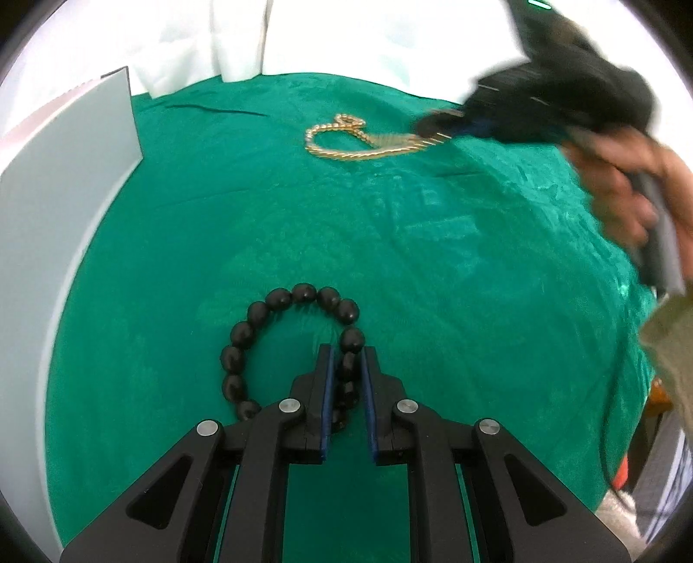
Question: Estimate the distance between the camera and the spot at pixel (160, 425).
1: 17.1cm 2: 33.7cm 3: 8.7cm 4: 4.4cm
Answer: 3

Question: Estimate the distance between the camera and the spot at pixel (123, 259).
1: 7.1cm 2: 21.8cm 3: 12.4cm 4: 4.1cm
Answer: 3

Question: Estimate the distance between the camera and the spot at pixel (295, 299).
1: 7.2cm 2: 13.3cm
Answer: 2

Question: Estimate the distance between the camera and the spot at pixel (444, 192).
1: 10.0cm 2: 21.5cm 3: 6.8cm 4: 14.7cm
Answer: 2

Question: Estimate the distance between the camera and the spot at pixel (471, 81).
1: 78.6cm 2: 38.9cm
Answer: 2

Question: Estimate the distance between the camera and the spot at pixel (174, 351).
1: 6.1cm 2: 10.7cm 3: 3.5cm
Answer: 2

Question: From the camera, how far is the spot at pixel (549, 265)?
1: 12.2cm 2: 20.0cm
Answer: 2

